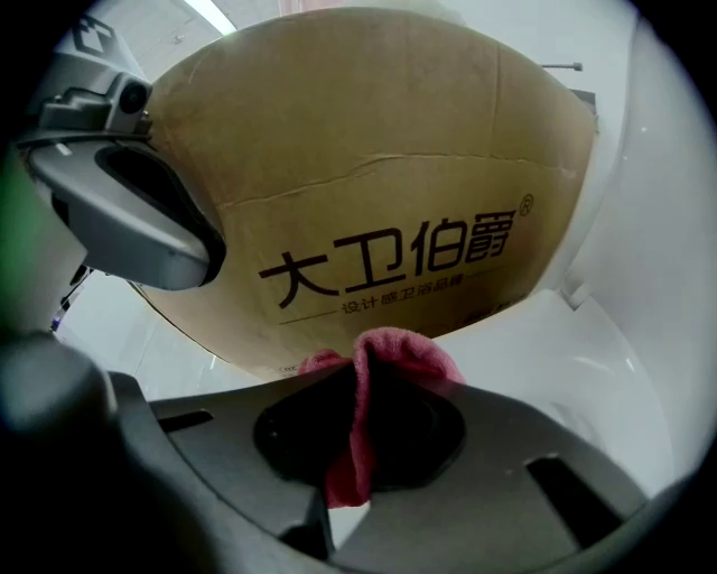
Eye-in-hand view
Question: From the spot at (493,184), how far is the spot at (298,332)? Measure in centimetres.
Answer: Close to 34.5 centimetres.

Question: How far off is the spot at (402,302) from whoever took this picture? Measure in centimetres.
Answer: The depth is 25.9 centimetres.

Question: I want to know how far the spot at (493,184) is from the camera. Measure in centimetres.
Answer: It's roughly 15.3 centimetres from the lens.

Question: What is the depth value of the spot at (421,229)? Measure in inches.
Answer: Roughly 7.1 inches from the viewpoint.

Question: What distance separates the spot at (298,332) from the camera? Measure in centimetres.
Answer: 26.3 centimetres or so.

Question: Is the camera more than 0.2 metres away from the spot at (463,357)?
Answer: No.

